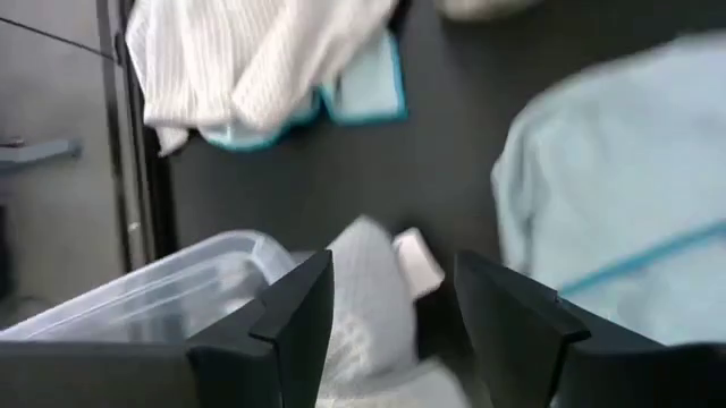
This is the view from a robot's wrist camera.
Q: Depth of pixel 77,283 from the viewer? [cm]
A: 170.8 cm
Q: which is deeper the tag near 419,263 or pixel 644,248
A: the tag near 419,263
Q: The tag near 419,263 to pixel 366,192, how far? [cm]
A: 7.6 cm
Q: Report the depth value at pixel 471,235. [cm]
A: 29.0 cm
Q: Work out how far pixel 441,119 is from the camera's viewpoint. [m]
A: 0.299 m
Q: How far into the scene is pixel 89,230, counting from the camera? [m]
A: 1.693 m
